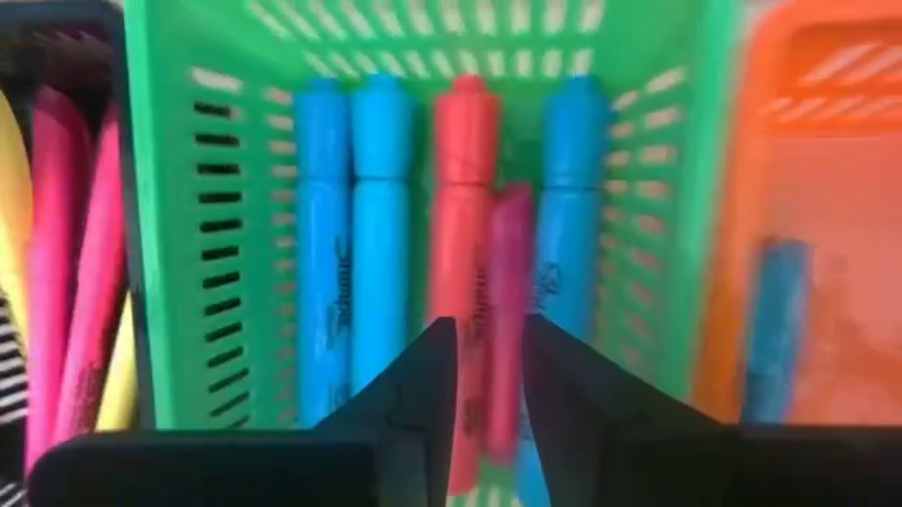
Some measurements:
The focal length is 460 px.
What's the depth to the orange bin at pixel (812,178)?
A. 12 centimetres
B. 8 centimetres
A
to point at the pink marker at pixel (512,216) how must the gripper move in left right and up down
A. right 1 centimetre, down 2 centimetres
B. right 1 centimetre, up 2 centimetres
B
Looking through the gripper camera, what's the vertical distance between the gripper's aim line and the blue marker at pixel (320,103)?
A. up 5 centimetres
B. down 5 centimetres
A
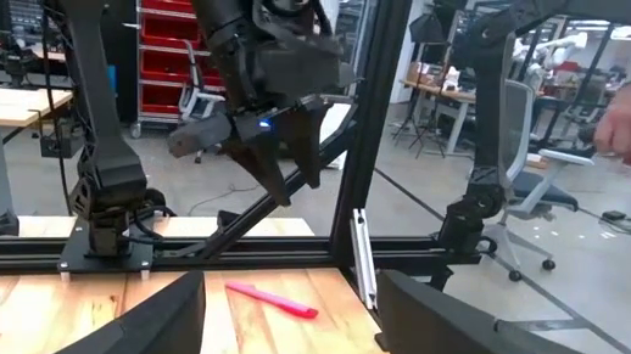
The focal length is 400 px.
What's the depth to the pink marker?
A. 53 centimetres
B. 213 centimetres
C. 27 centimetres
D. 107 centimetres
A
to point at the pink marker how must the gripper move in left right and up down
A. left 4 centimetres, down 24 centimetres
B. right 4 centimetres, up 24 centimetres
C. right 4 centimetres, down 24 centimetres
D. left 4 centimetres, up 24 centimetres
C
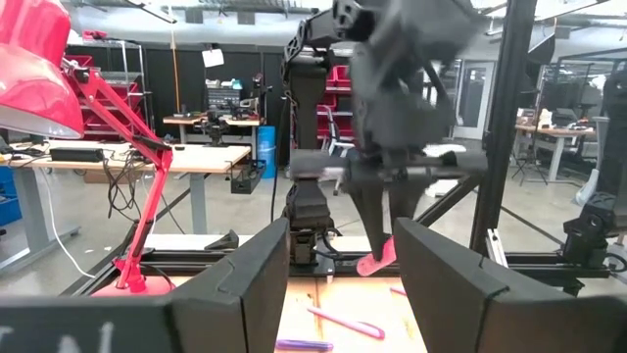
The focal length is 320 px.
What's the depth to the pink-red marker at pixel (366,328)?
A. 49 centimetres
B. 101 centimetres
A
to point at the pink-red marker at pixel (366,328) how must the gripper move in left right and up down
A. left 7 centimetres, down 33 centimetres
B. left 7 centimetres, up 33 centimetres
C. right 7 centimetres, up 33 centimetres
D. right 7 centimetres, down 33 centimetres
D
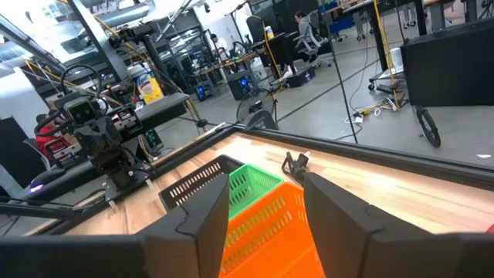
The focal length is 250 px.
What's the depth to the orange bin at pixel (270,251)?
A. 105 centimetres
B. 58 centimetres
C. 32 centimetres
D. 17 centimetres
C
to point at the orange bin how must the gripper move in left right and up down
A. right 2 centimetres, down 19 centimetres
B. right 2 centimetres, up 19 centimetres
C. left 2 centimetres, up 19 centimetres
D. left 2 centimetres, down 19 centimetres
A
